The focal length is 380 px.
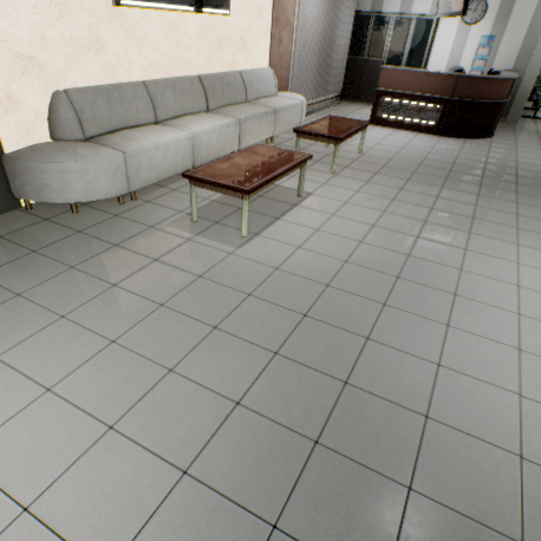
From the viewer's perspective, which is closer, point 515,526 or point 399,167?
point 515,526

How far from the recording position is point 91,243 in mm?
3651

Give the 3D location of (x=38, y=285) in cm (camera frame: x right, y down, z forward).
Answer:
(-189, 13, 301)

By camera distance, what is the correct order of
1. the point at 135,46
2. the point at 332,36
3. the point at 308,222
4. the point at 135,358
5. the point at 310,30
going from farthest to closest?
the point at 332,36
the point at 310,30
the point at 135,46
the point at 308,222
the point at 135,358

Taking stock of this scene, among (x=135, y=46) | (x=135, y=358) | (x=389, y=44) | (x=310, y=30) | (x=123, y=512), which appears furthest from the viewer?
(x=389, y=44)

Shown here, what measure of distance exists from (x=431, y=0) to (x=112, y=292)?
38.9 feet

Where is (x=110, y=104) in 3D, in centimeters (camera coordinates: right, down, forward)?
(-193, -197, 469)

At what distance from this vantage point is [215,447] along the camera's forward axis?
1912 millimetres

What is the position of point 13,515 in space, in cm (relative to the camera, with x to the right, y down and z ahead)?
(-114, 109, 154)

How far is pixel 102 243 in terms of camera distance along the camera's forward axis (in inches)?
144

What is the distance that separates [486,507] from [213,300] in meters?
2.16

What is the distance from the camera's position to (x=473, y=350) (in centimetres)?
274

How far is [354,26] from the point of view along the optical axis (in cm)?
1127

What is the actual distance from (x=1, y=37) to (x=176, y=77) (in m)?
2.42

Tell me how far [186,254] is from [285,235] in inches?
43.5

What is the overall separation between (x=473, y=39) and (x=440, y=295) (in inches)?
406

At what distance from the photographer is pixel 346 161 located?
671cm

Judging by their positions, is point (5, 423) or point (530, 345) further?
point (530, 345)

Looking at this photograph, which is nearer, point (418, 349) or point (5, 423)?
point (5, 423)

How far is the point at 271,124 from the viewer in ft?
23.1

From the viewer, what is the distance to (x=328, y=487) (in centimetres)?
178

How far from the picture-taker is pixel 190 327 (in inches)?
107

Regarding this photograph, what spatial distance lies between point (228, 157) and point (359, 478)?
12.2 feet
